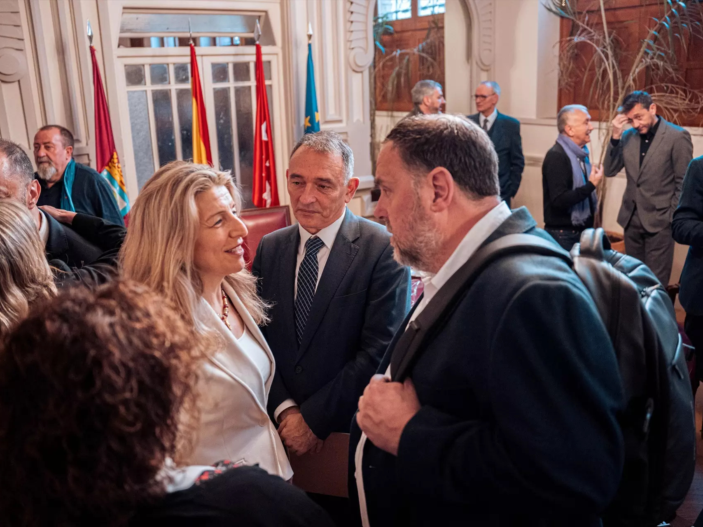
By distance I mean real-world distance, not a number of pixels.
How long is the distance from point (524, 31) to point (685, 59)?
5.96 feet

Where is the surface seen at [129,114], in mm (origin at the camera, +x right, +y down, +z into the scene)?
(-1814, -1223, 4999)

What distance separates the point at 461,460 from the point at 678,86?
538 cm

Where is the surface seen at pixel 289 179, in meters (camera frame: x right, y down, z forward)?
(-0.22, -0.30, 2.15)

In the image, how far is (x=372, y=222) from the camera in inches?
83.9

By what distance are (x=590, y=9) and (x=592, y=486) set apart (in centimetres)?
606

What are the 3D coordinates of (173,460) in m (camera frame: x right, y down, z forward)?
(-0.27, 0.30, 0.94)

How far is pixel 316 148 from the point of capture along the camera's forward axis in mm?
2101

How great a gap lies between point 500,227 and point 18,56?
426 cm

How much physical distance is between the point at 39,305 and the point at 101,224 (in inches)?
63.0

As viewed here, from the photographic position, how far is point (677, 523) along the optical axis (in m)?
2.39

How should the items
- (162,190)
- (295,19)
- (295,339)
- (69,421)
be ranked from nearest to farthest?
(69,421), (162,190), (295,339), (295,19)

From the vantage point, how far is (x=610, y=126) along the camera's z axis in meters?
5.82

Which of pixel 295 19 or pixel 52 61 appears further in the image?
pixel 295 19

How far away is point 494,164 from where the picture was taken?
1.32 metres

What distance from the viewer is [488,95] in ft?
19.0

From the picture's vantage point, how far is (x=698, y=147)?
514cm

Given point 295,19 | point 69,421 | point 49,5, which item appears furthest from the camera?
point 295,19

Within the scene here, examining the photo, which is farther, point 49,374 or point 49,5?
point 49,5

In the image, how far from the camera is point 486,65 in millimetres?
6973

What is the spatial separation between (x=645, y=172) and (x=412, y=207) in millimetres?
3580

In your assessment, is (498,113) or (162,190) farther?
(498,113)

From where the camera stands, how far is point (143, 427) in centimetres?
85
